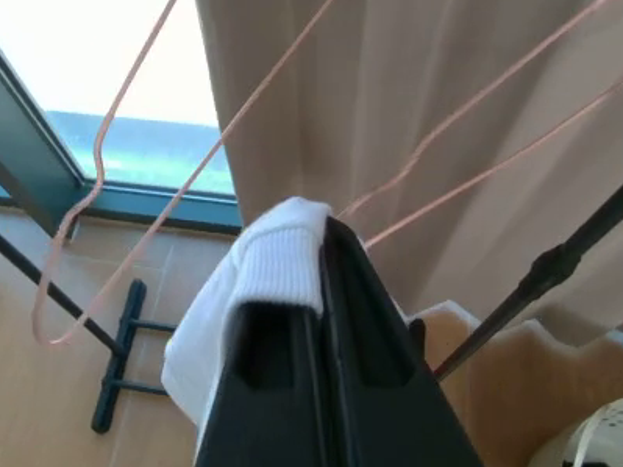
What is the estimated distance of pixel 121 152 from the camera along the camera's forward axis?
4.487 ft

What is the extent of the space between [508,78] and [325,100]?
22.6 cm

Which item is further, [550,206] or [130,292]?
[130,292]

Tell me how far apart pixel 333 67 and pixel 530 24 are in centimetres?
21.6

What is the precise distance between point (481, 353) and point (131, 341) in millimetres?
893

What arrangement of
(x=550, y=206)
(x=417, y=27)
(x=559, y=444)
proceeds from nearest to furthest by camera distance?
(x=417, y=27) < (x=550, y=206) < (x=559, y=444)

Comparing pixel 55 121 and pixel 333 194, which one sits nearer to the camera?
pixel 333 194

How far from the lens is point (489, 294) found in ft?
3.743

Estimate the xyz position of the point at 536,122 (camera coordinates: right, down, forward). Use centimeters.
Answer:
(25.3, -12.6, 59.8)

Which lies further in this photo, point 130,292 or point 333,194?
point 130,292

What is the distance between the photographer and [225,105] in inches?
26.39

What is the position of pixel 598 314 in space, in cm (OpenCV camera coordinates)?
(59.7, 17.1, 109.5)

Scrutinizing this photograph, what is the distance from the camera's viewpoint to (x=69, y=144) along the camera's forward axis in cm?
132.8

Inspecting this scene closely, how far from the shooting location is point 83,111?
121.6 cm

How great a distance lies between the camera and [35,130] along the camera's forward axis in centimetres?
120.8

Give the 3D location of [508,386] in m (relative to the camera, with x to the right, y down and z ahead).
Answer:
(0.473, 0.372, 1.248)

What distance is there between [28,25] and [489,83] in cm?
89.6

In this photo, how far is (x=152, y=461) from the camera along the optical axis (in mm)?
1128

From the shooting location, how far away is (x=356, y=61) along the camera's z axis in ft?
1.943

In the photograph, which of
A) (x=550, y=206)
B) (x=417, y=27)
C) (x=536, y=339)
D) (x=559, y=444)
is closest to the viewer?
(x=417, y=27)

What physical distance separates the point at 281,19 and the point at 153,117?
708 mm

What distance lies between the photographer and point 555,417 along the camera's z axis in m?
1.217

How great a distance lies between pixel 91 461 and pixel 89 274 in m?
0.498
